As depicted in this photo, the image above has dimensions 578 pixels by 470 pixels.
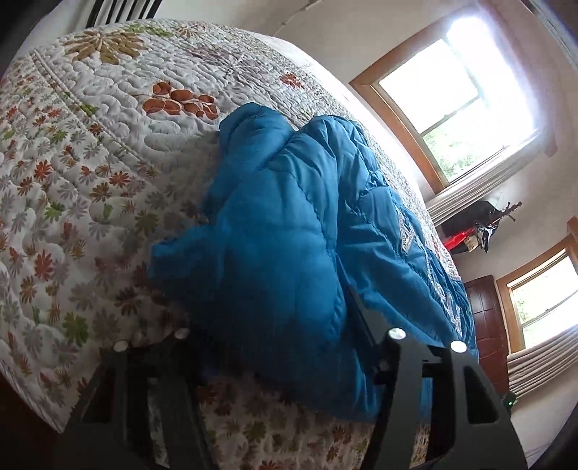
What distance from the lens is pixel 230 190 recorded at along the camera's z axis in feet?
0.297

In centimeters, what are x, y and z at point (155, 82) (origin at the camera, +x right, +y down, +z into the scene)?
(-13.1, -15.0, 14.6)

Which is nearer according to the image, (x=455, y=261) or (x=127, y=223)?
(x=127, y=223)

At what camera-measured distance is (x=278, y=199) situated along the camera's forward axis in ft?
0.285

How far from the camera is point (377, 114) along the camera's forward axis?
166.4cm

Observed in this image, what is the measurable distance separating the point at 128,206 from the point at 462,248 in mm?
2965

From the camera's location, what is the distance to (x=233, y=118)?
142mm

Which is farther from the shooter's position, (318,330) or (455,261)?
(455,261)

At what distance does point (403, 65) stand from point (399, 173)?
5.389 ft

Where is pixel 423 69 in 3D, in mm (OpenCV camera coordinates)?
(1198, -1513, 1277)

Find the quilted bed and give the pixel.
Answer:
(83, 152)

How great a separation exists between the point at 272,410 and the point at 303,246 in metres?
0.092

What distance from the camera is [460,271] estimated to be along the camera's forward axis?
224.6cm

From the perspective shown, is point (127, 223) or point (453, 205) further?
point (453, 205)

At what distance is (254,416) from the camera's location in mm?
86

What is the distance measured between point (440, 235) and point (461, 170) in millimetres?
817

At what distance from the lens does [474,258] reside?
6.938 ft

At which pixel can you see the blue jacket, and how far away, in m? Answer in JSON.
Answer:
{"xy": [275, 235], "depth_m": 0.080}

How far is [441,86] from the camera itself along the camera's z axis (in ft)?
4.340
